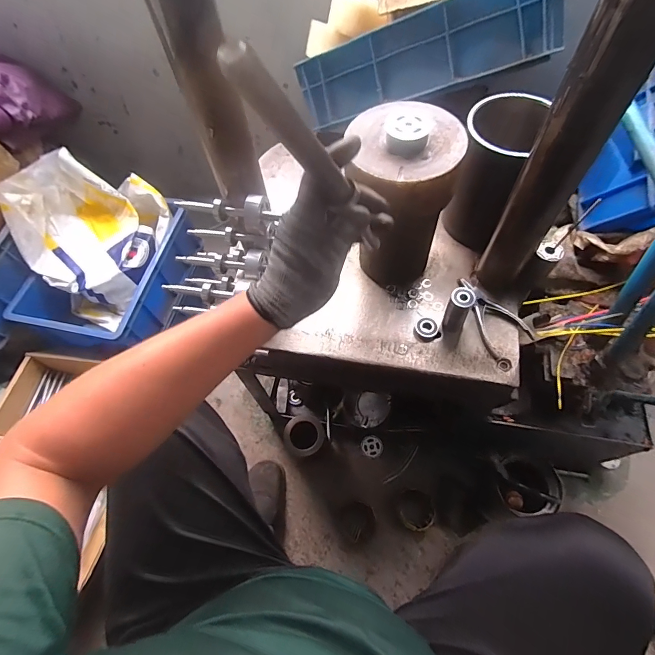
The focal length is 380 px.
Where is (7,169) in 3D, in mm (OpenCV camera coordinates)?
(-716, -354, 858)

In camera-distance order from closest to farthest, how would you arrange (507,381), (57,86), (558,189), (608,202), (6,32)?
(558,189)
(507,381)
(608,202)
(6,32)
(57,86)

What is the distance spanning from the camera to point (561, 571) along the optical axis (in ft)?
1.396

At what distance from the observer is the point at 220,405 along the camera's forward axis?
3.279ft

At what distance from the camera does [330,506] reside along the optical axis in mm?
882

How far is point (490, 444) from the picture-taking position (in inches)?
33.30

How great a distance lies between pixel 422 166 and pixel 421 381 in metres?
0.593

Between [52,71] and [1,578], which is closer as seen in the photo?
[1,578]

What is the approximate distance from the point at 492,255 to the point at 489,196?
0.089m

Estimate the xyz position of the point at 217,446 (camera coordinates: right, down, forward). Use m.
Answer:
(-0.159, 0.171, 0.551)

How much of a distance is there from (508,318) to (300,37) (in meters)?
0.819

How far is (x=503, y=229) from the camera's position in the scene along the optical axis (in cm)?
53.1

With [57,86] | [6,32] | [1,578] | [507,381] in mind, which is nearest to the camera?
[1,578]

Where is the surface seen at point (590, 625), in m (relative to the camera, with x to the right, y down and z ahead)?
(0.279, 0.317, 0.408)

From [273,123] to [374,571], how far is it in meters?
0.875

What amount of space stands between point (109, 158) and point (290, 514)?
48.36 inches

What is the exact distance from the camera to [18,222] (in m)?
0.828

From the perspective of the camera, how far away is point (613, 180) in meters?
0.693

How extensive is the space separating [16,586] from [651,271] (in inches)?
28.92

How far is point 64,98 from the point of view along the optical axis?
1.136 metres

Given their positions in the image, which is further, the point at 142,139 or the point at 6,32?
the point at 142,139

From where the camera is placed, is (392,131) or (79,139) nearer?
(392,131)

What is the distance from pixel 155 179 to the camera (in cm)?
134.5
